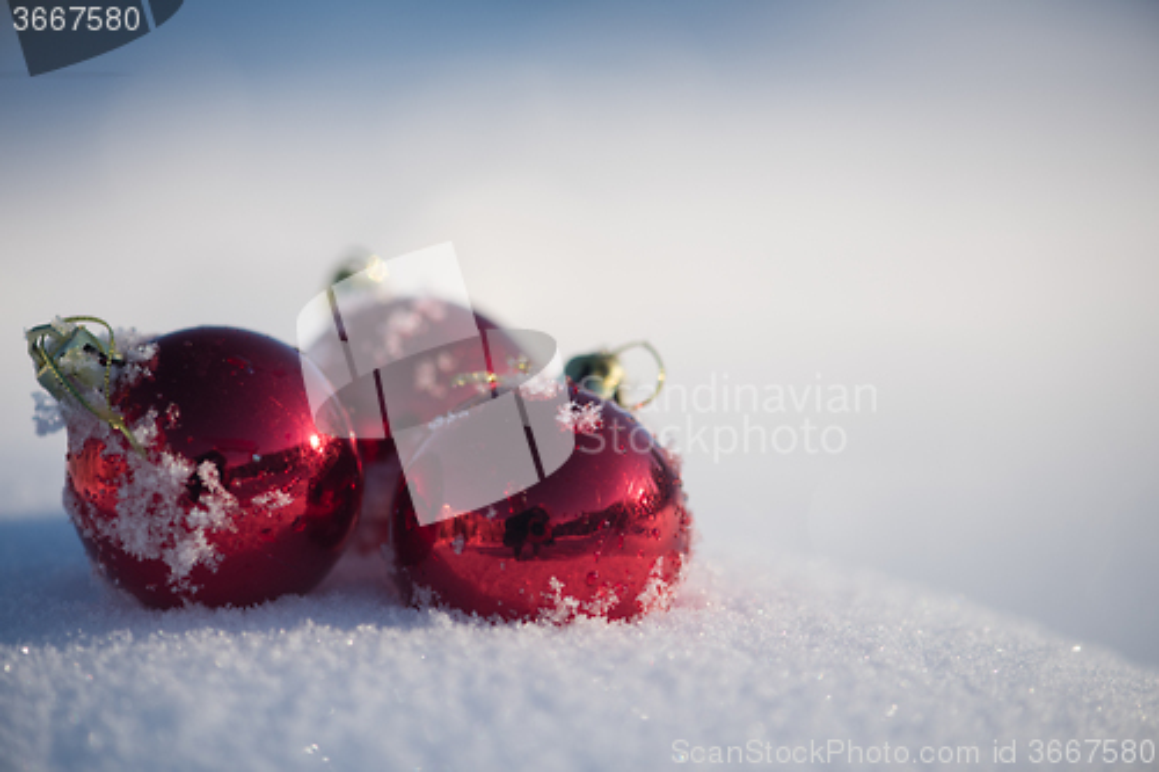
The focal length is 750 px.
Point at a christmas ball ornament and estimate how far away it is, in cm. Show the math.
Position in the image: (198, 462)
Edges: (28, 332), (330, 566)
Apparent span = sqrt((330 - 28)**2 + (566 - 332)**2) = 382 px
True span ~ 7.6 cm
Distance = focal length * true span / apparent span = 750 * 7.6 / 382 = 14.9 cm
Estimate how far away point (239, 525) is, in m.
0.149
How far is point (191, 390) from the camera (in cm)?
14.9
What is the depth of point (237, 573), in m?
0.154
